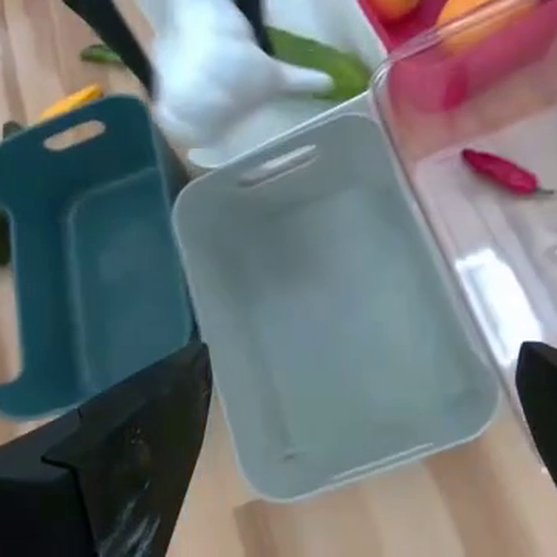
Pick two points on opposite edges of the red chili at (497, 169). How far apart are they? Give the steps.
True span ≈ 6.1 cm
Edges: (463, 150), (542, 194)
Span in pixels = √((542 − 463)² + (194 − 150)²) = 90 px
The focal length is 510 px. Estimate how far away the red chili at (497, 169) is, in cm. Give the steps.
Depth = focal length × true span / span in pixels = 510 × 6.1 / 90 = 34.6 cm
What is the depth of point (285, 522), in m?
0.320
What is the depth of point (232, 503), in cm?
33.1
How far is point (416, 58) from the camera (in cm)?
29.5
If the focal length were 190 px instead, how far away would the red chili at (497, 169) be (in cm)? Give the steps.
Depth = focal length × true span / span in pixels = 190 × 6.1 / 90 = 12.9 cm
